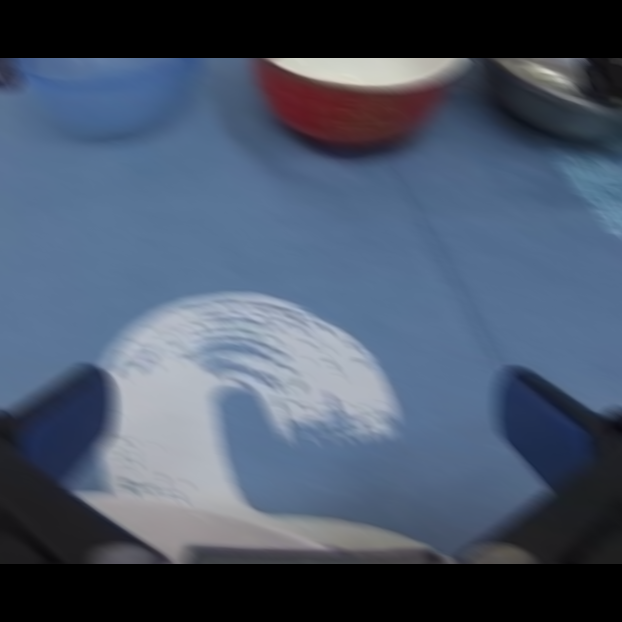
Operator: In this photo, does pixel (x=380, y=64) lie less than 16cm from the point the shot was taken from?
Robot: no
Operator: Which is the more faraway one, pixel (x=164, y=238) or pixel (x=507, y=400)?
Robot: pixel (x=164, y=238)
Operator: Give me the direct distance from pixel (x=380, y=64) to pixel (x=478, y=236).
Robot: 11.6cm
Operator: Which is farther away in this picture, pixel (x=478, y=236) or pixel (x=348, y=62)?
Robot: pixel (x=348, y=62)
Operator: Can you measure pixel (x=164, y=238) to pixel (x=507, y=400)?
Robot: 17.2cm
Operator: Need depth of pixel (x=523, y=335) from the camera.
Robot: 24.1cm
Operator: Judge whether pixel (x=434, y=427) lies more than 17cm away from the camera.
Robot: yes
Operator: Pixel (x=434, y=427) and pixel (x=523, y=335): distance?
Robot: 5.5cm
